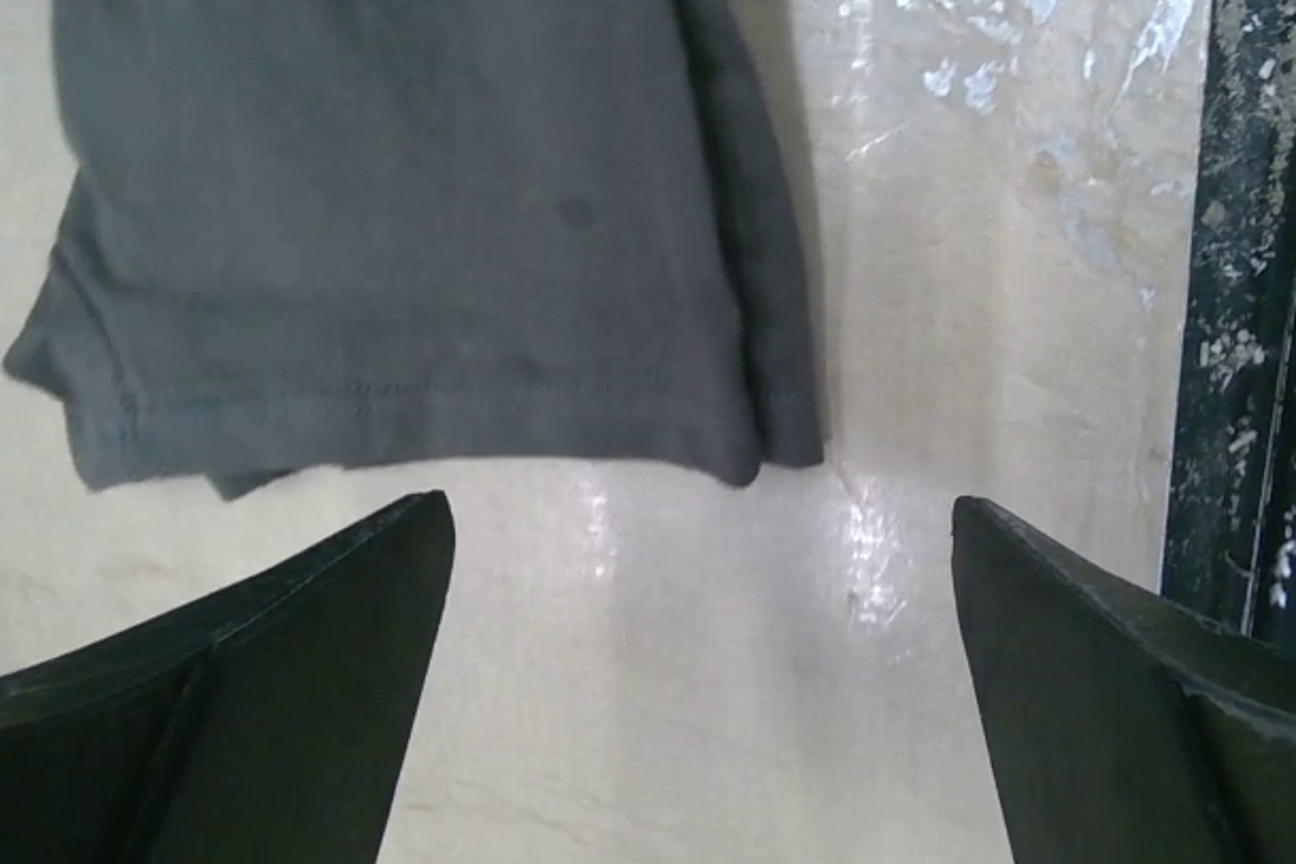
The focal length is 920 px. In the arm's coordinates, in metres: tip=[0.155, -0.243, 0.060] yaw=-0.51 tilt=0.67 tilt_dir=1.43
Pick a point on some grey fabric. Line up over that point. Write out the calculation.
Grey fabric: at (428, 243)
Going straight down, the gripper lands at: (774, 430)
Error right in the picture: about -0.081 m
Error up in the picture: about 0.037 m
Picture right, in the arm's axes = (cos(yaw), sin(yaw)) = (cos(-0.51), sin(-0.51)) = (0.873, -0.488)
Picture up, in the arm's axes = (-sin(yaw), cos(yaw)) = (0.488, 0.873)
Move = error right * picture right + error up * picture up = -0.081 * (0.873, -0.488) + 0.037 * (0.488, 0.873) = (-0.053, 0.072) m
Goal = tip + move = (0.155, -0.243) + (-0.053, 0.072) = (0.102, -0.171) m
Distance to move = sqrt((-0.053)^2 + 0.072^2) = 0.089 m
Lined up before moving (within 0.02 m)? 0.089 >= 0.02, so no
